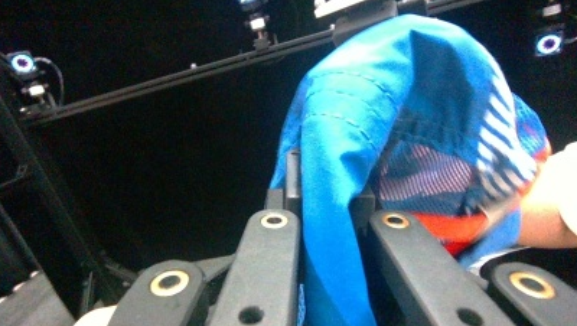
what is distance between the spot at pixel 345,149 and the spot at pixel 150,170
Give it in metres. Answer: Approx. 1.33 m.
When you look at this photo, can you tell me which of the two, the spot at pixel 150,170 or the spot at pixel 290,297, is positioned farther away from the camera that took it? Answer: The spot at pixel 150,170.
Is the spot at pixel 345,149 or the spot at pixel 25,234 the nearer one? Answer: The spot at pixel 345,149.
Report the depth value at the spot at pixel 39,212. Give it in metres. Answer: Approx. 1.24 m.
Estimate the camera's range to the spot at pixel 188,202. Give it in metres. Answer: Approx. 1.32 m.
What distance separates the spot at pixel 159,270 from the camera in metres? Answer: Approx. 0.06 m.
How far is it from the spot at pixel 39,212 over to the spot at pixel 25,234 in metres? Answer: Approx. 0.09 m.
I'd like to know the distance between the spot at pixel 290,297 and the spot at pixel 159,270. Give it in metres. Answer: Approx. 0.03 m.
